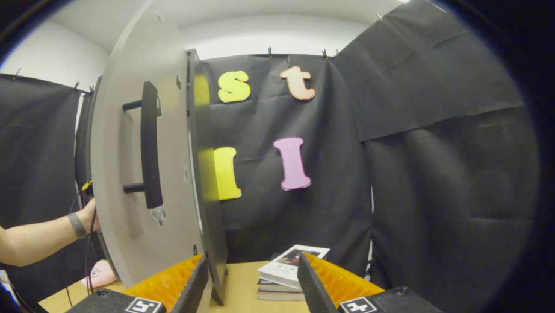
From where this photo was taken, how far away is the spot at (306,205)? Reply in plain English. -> Somewhere near 85.0 centimetres.
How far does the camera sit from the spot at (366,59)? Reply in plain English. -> I'd estimate 78.4 centimetres.
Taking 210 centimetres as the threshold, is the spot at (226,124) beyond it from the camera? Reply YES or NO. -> NO.
